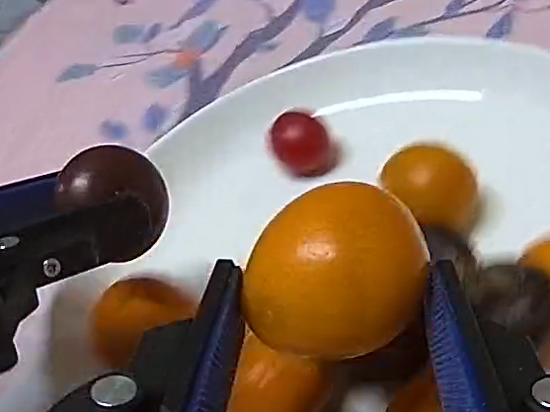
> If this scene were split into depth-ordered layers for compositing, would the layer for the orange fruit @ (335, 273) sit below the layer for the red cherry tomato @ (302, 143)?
no
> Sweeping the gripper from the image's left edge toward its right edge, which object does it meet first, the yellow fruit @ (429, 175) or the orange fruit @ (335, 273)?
the orange fruit
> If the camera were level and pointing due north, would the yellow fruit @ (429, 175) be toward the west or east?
east
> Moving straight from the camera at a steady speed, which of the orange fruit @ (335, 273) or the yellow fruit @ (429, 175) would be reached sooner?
the orange fruit
